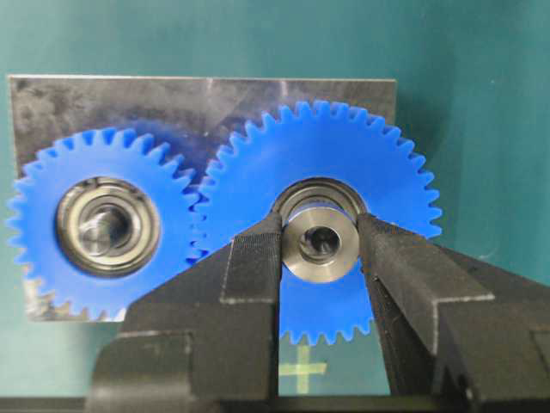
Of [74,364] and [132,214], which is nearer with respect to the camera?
[132,214]

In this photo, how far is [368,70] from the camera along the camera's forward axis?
0.809ft

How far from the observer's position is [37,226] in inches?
7.40

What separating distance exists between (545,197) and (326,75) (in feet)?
0.391

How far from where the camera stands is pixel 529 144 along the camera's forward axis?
0.845 feet

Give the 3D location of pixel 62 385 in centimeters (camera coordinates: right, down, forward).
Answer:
(-10.1, 8.2, 26.9)

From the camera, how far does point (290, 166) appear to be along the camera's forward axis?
189 mm

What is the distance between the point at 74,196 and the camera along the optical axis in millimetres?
187

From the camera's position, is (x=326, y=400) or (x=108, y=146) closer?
(x=326, y=400)

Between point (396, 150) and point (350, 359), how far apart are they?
125 millimetres

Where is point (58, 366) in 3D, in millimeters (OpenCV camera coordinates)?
(-102, 73, 266)

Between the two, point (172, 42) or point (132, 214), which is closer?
point (132, 214)

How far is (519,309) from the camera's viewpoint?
89mm

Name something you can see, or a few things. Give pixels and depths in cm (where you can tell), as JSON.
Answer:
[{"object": "washer", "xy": [320, 244]}, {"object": "dull grey metal plate", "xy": [171, 99], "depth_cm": 22.0}]

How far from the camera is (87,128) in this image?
0.723 feet

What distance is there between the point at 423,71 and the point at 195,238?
131mm

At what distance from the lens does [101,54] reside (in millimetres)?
238

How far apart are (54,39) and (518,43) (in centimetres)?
20.2
